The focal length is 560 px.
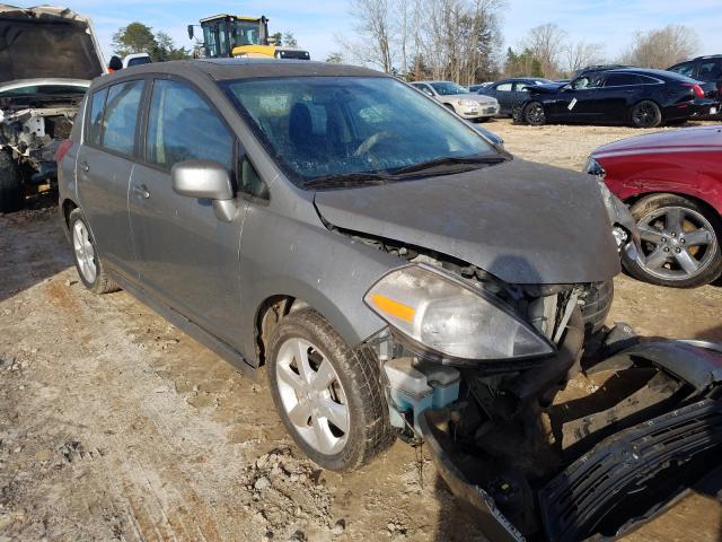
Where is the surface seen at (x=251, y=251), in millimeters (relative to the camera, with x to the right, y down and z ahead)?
(-524, -94, 2652)

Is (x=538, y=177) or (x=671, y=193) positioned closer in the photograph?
(x=538, y=177)

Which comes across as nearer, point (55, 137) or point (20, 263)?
point (20, 263)

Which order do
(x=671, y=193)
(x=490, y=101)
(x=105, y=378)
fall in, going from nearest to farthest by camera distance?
(x=105, y=378) → (x=671, y=193) → (x=490, y=101)

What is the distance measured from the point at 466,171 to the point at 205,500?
6.72ft

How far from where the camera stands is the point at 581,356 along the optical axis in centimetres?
257

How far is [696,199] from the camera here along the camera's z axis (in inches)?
165

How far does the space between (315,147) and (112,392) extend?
1942mm

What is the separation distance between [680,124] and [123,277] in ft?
51.0

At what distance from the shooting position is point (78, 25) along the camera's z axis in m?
9.21

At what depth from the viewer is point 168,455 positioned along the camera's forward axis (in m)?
2.80

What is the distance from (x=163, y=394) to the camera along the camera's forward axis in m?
3.33

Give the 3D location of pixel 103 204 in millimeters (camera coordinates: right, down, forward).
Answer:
(-1844, -472, 3982)

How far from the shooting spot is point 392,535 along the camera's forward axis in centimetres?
229

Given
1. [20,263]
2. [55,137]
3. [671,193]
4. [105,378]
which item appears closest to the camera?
[105,378]

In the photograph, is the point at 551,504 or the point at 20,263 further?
the point at 20,263

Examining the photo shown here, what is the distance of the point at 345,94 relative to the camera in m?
3.28

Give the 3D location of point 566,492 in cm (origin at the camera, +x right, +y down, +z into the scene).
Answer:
(73, 79, 198)

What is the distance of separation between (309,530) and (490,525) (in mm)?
829

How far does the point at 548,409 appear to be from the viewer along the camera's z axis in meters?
2.39

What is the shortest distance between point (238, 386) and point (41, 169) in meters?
6.21

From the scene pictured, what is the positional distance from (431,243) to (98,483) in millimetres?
1929

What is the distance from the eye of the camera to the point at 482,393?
2166 mm
